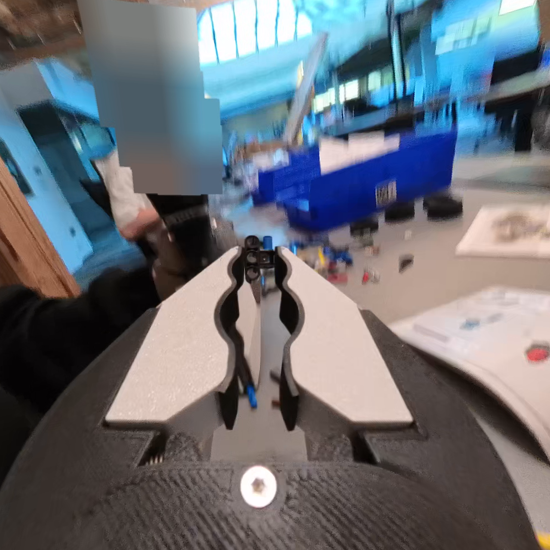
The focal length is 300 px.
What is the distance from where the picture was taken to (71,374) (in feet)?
1.088

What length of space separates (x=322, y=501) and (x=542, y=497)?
0.150 meters

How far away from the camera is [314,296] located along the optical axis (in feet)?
0.328

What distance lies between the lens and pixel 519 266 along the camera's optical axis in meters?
0.295

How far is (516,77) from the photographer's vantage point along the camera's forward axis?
3617 millimetres

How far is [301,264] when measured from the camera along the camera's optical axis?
118 millimetres

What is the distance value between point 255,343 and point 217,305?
6.04 inches

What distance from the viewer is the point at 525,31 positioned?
4299 millimetres

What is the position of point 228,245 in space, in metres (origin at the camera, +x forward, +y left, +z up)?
(0.270, 0.044, 0.026)

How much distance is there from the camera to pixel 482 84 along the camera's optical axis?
14.887ft

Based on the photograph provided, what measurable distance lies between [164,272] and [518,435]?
0.845 ft

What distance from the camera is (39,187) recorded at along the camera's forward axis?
405.6 cm

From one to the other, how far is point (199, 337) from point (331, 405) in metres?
0.038

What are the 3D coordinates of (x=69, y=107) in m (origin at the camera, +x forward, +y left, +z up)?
(4.637, 3.316, 2.655)

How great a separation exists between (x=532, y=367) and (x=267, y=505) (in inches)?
7.26

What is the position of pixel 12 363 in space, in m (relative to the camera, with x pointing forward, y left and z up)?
(0.313, 0.291, -0.098)

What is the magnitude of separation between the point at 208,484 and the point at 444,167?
25.00 inches

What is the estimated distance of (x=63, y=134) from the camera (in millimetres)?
4513
